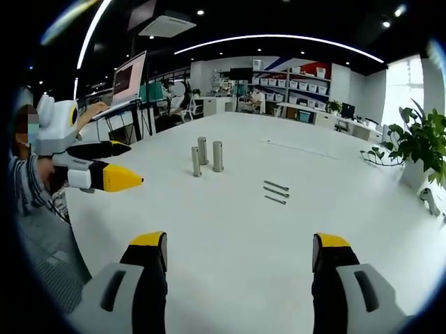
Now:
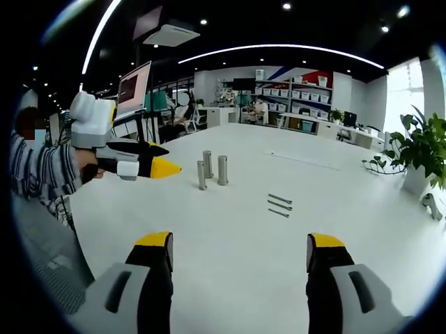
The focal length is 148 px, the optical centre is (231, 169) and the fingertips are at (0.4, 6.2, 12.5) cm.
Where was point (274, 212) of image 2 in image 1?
[270, 199]
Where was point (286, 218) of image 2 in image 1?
[282, 206]
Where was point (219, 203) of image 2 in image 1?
[214, 190]
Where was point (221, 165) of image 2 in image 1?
[216, 151]
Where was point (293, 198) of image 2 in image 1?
[290, 186]
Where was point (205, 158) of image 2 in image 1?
[199, 145]
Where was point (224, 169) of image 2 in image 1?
[219, 155]
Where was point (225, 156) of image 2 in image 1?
[220, 141]
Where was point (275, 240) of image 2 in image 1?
[272, 228]
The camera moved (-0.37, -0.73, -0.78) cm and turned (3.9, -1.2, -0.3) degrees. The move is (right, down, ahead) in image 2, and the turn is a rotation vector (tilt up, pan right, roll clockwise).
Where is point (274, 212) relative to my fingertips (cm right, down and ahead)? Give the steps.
Same point in image 1: (270, 199)
Lens distortion: small
With the camera's turn undone = (270, 199) rotated by (-3.9, 1.2, 0.3) degrees = (274, 210)
Shift in y = 210 − 212 = -2 px, too small to triangulate
Depth by eye ≈ 24.9 cm
Right of the camera ≈ 7.5 cm
Down from the camera ≈ 7.6 cm
From the fingertips = (right, down, depth) − fingertips = (7.5, 7.6, 24.9) − (0.4, 6.2, 12.5) = (7.1, 1.4, 12.4) cm
Between the fingers? no
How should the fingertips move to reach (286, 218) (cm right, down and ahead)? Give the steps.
Same point in image 1: (282, 206)
Lens distortion: small
With the camera's turn undone = (282, 206) rotated by (-3.9, 1.2, 0.3) degrees = (286, 218)
Shift in x = 286 − 286 = 0 px, too small to triangulate
Depth by eye ≈ 23.3 cm
Right of the camera ≈ 9.3 cm
Down from the camera ≈ 8.5 cm
From the fingertips = (right, down, depth) − fingertips = (9.3, 8.5, 23.3) − (0.4, 6.2, 12.5) = (8.9, 2.3, 10.8) cm
Between the fingers? no
